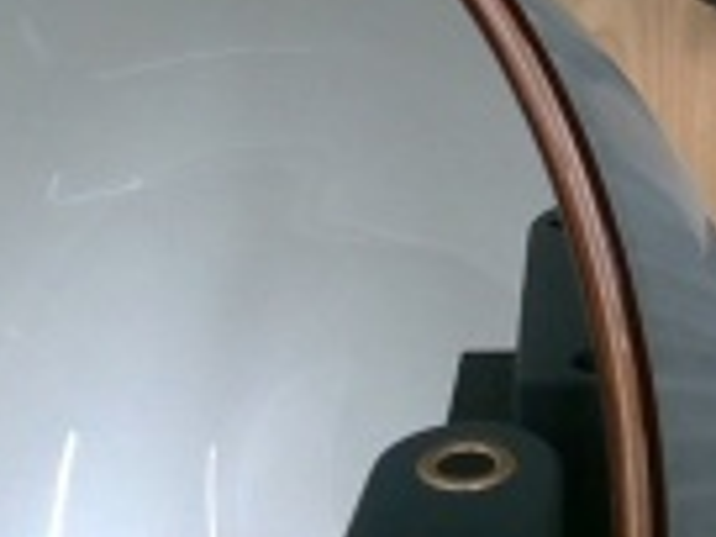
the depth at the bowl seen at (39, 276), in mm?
182 millimetres
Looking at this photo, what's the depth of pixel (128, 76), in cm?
16.7 centimetres
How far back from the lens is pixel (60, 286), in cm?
18.2 centimetres
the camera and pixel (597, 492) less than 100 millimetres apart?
yes
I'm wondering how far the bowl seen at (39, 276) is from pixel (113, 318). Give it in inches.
0.5 inches
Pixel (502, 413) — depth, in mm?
89 millimetres
